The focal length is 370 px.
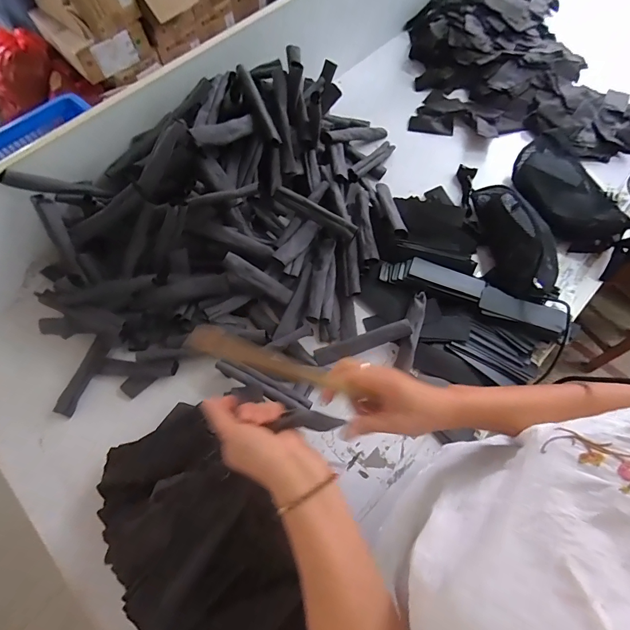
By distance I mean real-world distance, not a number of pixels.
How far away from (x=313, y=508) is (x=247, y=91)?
72.3cm

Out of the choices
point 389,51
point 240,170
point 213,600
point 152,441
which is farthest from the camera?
point 389,51

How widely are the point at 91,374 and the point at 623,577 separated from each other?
31.32 inches

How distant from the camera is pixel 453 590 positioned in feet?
0.77

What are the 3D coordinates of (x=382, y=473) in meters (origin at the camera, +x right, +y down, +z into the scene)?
(0.116, 0.274, 0.640)

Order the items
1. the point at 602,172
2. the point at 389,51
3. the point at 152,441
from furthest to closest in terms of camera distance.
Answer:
the point at 389,51
the point at 602,172
the point at 152,441

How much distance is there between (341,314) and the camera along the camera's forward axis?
2.505 ft

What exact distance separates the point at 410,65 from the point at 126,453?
125.3 cm

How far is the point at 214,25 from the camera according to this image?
88.68 inches

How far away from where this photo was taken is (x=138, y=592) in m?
0.48

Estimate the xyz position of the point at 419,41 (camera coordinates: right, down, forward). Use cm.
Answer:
(29.4, -77.0, 104.4)

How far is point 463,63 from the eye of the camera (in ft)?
3.39

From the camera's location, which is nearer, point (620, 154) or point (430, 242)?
point (430, 242)

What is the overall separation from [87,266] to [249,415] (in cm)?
49.2

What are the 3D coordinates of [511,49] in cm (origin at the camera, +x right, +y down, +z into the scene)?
(56.5, -76.2, 106.4)

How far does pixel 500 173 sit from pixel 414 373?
2.128 feet

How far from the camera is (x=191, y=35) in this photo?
86.64 inches

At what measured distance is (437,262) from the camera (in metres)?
0.76

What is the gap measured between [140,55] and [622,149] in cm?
229.5

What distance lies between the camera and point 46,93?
2005 mm

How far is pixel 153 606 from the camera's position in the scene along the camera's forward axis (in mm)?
480

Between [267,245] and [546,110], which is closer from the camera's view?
[267,245]

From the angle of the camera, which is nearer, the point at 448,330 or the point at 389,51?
the point at 448,330
